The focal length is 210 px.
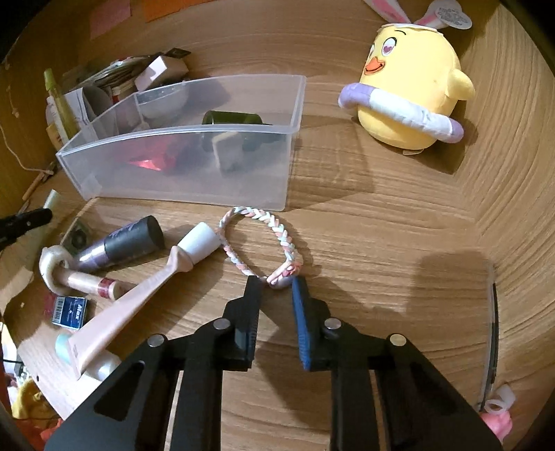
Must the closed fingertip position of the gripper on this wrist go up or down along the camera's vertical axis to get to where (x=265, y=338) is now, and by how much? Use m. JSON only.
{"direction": "down", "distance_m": 0.025}

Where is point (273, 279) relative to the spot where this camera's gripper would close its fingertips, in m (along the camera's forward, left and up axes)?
(0.001, 0.001, 0.006)

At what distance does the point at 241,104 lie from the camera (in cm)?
24.2

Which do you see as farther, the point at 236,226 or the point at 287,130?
the point at 236,226

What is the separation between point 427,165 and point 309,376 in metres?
0.270

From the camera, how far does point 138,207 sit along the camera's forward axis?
18.0 centimetres

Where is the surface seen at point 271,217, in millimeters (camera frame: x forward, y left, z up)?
(162, 2, 10)

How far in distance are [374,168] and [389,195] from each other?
0.140 feet

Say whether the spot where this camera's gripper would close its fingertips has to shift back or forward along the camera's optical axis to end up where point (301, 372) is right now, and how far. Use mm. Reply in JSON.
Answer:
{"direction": "back", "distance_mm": 31}

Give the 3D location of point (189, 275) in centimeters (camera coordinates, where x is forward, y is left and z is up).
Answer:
(13.6, 5.7, -3.1)

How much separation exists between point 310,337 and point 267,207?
0.374 feet

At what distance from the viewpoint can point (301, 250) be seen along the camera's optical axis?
0.483ft

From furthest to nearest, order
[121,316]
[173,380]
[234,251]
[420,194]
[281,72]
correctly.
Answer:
[281,72]
[420,194]
[234,251]
[121,316]
[173,380]

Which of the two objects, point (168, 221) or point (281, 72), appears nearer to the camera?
point (168, 221)

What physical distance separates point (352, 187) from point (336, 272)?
0.296 feet

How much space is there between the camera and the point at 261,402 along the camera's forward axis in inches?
3.44

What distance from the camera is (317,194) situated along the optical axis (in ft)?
0.596

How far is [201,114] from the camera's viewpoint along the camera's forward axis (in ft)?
0.845

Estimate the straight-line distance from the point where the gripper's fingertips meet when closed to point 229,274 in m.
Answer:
0.032

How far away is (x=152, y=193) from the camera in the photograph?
0.175 meters

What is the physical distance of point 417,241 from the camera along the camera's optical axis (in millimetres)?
148

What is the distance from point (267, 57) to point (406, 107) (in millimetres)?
252

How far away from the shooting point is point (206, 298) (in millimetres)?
127

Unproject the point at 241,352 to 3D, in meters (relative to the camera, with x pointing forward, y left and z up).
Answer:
(0.065, 0.011, -0.042)

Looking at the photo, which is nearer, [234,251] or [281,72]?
[234,251]

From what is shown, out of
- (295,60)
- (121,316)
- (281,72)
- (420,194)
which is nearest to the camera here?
(121,316)

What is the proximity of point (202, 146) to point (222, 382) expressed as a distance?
0.470 ft
